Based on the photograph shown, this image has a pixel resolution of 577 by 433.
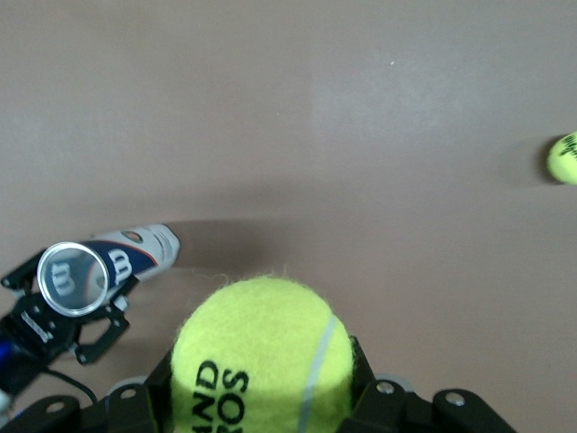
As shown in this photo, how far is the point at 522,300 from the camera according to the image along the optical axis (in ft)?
1.727

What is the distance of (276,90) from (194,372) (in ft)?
1.498

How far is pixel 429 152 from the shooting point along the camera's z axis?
1.646ft

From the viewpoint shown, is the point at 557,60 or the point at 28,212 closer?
the point at 557,60

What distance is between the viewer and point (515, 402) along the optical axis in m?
0.558

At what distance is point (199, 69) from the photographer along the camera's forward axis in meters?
0.513

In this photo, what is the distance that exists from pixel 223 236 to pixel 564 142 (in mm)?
476

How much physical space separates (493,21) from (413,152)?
0.190 meters

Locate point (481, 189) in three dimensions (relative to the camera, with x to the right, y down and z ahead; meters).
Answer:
(0.273, -0.038, 0.504)

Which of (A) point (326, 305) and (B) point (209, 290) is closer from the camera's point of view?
(A) point (326, 305)

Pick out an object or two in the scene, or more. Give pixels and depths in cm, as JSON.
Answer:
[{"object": "ball", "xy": [263, 362], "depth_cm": 10.6}]

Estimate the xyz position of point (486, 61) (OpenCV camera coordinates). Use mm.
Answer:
(262, -205, 473)

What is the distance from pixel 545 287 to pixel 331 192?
0.343 meters

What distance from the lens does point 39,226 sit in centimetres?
58.5

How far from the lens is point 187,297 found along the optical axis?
58.2 centimetres

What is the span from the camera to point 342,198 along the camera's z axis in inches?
20.73

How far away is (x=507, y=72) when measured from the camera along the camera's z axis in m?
0.473

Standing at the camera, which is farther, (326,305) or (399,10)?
(399,10)
